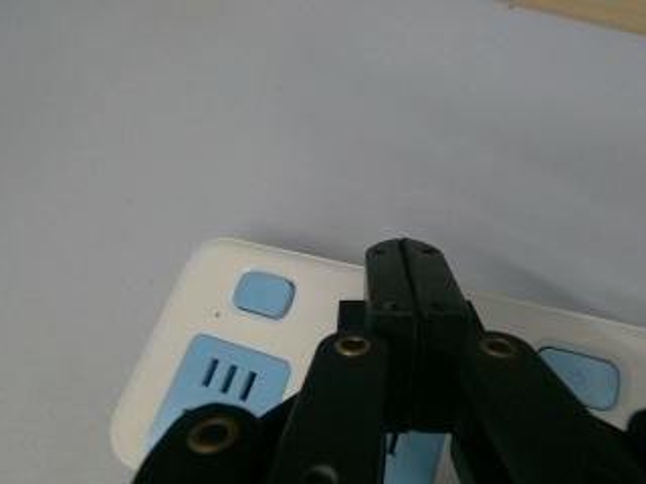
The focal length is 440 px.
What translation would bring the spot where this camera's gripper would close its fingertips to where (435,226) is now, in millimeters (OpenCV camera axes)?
(23, -12, 41)

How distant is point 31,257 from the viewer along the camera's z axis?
21.3 cm

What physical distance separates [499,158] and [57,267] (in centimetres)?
19.4

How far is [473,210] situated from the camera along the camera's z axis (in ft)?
0.491

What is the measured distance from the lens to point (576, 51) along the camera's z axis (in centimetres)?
16.1

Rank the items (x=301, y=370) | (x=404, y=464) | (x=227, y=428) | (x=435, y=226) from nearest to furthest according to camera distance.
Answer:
(x=227, y=428), (x=404, y=464), (x=301, y=370), (x=435, y=226)

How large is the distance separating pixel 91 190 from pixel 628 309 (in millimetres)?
227

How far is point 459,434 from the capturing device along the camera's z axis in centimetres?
7.1

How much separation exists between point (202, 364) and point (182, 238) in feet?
0.244

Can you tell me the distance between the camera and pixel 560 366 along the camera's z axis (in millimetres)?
96

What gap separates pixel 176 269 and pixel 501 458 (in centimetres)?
15.4

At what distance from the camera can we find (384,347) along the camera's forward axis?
0.067 metres

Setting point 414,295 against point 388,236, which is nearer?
point 414,295

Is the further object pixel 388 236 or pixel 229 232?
pixel 229 232

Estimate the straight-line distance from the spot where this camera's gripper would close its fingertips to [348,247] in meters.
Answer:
0.050

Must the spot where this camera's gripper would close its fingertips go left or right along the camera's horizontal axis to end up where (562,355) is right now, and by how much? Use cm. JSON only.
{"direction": "right", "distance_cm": 3.8}

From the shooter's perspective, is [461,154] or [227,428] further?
[461,154]

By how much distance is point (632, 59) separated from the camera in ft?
0.500

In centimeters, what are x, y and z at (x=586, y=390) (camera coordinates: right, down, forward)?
(5.8, 3.3, 9.3)

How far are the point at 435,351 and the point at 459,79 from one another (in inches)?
5.41

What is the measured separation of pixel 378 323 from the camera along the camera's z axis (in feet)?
0.239

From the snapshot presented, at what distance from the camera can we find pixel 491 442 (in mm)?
59

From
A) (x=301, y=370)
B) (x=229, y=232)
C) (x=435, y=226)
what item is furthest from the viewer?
(x=229, y=232)

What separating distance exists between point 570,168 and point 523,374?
10.9cm

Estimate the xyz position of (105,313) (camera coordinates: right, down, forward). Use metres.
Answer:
(-0.087, 0.029, 0.184)

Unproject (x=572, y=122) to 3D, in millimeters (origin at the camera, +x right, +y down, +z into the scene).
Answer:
(89, -43, 150)

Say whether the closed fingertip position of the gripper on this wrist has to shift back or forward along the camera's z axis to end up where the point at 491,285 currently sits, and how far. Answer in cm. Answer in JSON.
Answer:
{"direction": "forward", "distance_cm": 2.6}
